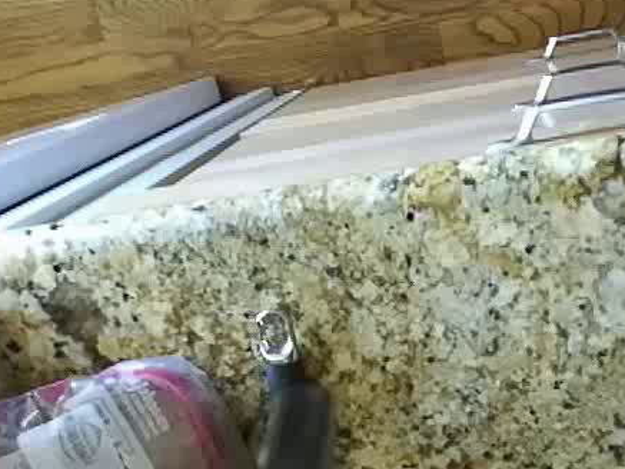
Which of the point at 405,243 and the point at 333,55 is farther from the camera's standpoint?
the point at 333,55

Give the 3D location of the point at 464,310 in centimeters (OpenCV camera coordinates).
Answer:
(8.8, 4.4, 60.1)

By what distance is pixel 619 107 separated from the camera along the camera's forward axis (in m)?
0.703

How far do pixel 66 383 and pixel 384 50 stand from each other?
43.72 inches

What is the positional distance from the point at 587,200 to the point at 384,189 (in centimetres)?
11.3

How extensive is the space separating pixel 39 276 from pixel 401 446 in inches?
9.53

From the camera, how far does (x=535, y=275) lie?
585 millimetres

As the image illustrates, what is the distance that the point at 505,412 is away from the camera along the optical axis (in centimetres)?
60.8

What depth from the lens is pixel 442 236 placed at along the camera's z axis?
23.36 inches

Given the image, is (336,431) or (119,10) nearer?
(336,431)

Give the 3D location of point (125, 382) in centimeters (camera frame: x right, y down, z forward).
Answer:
(-10.7, 8.6, 61.5)

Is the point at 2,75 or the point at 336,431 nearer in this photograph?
the point at 336,431

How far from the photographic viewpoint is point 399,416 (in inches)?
24.62

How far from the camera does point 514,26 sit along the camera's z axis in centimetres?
158.1

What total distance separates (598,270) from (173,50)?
1.226m

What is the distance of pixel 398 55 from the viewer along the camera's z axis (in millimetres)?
1630

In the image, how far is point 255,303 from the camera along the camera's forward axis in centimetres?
63.0
